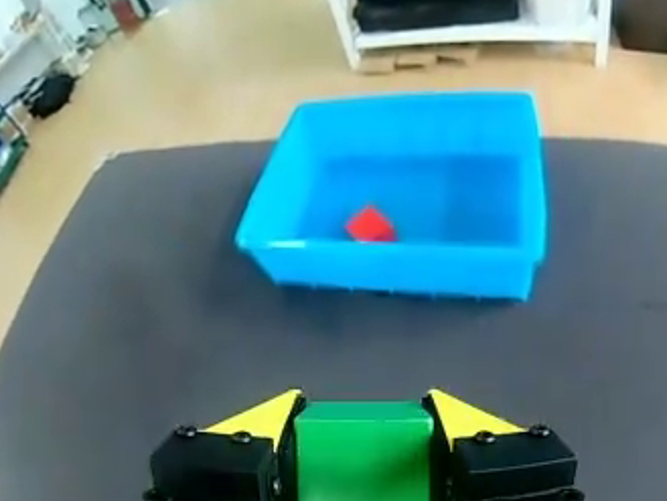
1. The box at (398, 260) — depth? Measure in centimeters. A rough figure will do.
approx. 29 cm
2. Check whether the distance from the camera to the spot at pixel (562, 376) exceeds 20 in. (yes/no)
no
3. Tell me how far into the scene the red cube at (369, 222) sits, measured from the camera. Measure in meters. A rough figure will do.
approx. 0.35 m
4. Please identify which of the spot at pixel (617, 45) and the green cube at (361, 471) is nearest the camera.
the green cube at (361, 471)
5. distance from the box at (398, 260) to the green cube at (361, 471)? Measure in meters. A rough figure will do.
approx. 0.21 m
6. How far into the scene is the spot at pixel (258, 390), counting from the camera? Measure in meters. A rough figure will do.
approx. 0.33 m
